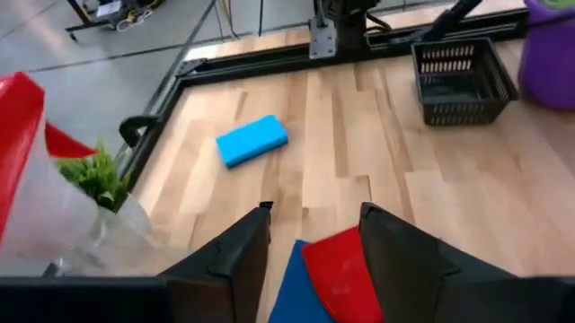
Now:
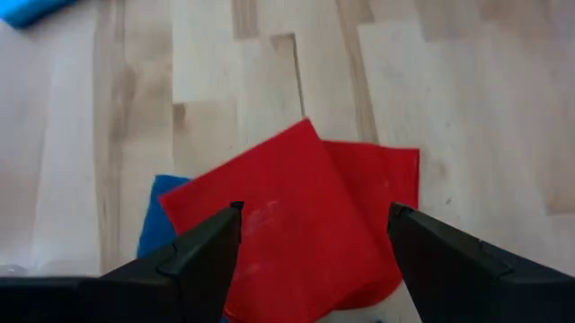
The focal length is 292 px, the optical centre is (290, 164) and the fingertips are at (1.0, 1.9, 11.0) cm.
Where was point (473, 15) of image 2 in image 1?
[473, 168]
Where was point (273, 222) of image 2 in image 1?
[358, 268]
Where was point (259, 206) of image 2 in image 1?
[349, 259]
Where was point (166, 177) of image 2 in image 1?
[301, 241]
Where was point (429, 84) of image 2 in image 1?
[447, 204]
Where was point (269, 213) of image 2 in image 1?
[355, 263]
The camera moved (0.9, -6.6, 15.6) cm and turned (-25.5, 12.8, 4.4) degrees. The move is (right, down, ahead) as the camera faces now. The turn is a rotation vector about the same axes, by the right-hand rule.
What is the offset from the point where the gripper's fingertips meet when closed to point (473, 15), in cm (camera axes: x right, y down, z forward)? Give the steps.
Match in image 1: (473, 168)
Lens distortion: small
With the camera's turn undone = (473, 168) rotated by (25.5, -12.8, -4.4) degrees = (400, 24)
Disparity in x = 400 - 473 = -73 px
Pixels from centre = 400 - 290 = 110 px
Depth = (focal length * move right - pixels from centre * move ahead) / disparity = (292 * 0.9 - 110 * 15.6) / (-73) = (262.8 - 1716) / (-73) = -1453.2 / (-73) = 19.9 cm
Right of the camera ~ 12.6 cm
Down from the camera ~ -10.2 cm
Offset = (right, down, depth) - fingertips = (12.6, -10.2, 19.9) - (1.0, 1.9, 11.0) = (11.6, -12.1, 8.9) cm
Between the fingers? no
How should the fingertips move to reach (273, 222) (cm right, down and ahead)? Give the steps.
Match in image 1: (358, 268)
Lens distortion: small
With the camera's turn undone = (358, 268) rotated by (25.5, -12.8, -4.4) degrees = (291, 130)
Disparity in y = 130 - 222 = -92 px
Pixels from centre = 130 - 164 = -34 px
Depth = (focal length * move down - pixels from centre * move ahead) / disparity = (292 * (-6.6) - (-34) * 15.6) / (-92) = (-1927.2 - (-530.4)) / (-92) = -1396.8 / (-92) = 15.2 cm
Right of the camera = (x - centre x) * depth / focal length = (273 - 290) * 15.2 / 292 = -0.9 cm
Down from the camera = (y - centre y) * depth / focal length = (222 - 164) * 15.2 / 292 = 3.0 cm
Offset = (right, down, depth) - fingertips = (-0.9, 3.0, 15.2) - (1.0, 1.9, 11.0) = (-1.9, 1.1, 4.2) cm
Between the fingers? no
